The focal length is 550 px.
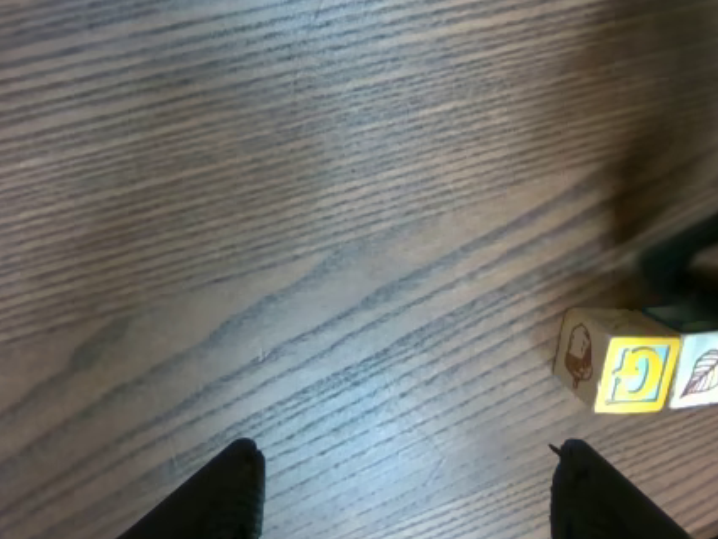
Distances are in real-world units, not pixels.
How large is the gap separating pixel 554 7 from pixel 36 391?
0.211 meters

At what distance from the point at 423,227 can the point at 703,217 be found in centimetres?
11.7

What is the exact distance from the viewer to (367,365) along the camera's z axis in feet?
0.663

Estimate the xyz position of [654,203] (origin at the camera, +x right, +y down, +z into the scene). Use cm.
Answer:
(11.4, -2.5, 20.3)

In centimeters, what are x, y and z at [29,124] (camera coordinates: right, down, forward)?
(-9.3, -4.1, 16.3)

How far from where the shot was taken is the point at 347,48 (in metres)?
0.170

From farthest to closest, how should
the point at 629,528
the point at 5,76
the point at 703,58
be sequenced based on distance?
1. the point at 703,58
2. the point at 5,76
3. the point at 629,528

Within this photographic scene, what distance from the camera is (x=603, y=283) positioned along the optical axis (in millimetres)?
210

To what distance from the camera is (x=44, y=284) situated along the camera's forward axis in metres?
0.176

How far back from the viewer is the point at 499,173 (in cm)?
19.0

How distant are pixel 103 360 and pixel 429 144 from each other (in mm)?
129

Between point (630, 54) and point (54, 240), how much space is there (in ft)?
0.653

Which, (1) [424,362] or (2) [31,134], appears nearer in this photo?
(2) [31,134]

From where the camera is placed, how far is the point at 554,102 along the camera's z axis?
0.186m

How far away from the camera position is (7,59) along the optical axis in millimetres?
157

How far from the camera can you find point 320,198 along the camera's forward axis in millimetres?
182
